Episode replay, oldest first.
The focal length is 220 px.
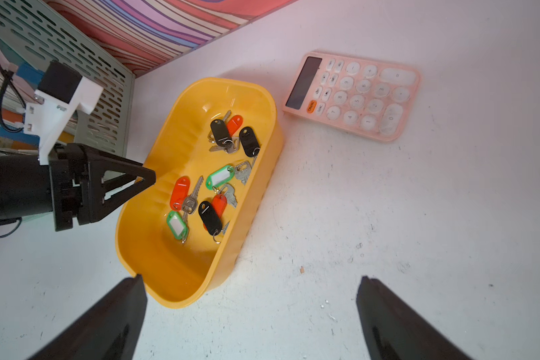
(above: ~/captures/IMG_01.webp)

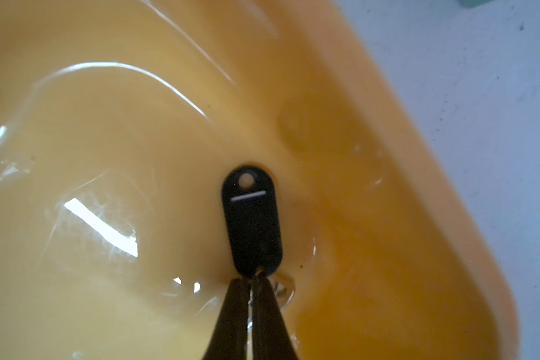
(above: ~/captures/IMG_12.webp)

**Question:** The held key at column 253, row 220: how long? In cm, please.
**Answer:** Roughly 4.5 cm

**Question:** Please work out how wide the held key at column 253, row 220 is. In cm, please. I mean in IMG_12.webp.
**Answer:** Roughly 2.3 cm

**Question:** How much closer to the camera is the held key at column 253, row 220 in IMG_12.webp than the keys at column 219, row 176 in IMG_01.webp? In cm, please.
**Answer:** 23.3 cm

